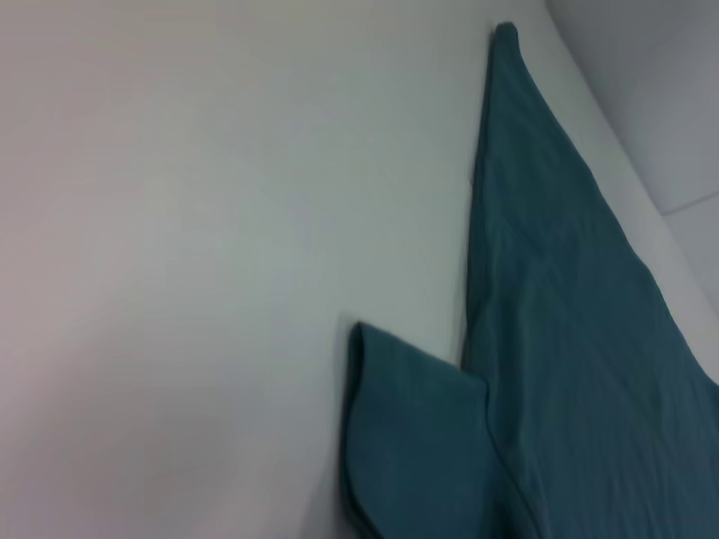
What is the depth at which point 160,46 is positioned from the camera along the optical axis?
0.222m

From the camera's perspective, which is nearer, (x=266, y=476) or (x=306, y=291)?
(x=266, y=476)

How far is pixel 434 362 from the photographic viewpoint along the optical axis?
286mm

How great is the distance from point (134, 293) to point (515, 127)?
412 millimetres

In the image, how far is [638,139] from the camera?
3.121ft

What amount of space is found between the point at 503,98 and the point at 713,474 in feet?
1.341

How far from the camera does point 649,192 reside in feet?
3.259

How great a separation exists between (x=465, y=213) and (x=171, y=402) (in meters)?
0.247

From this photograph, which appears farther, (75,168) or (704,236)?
(704,236)

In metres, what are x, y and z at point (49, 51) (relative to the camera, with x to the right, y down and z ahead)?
(-0.080, -0.060, 0.184)

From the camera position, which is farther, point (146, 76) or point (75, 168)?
point (146, 76)

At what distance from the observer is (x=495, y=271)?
1.242 ft

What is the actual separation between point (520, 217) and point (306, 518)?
1.018 ft

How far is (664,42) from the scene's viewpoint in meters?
0.864

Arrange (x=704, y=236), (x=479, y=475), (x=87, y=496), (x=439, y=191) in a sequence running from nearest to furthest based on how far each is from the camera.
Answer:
1. (x=87, y=496)
2. (x=479, y=475)
3. (x=439, y=191)
4. (x=704, y=236)

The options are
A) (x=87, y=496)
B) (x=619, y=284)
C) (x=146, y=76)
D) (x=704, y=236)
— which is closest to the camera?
(x=87, y=496)

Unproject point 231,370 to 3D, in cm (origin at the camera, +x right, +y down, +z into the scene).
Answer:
(-3.4, 2.7, 19.3)

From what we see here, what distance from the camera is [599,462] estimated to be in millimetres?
401

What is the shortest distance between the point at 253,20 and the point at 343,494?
185mm

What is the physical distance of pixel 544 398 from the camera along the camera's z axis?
365mm

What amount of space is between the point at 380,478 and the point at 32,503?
0.119 m

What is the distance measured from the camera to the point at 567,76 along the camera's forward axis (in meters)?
0.825

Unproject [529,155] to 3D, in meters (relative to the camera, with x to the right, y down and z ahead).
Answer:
(0.137, -0.092, 0.531)
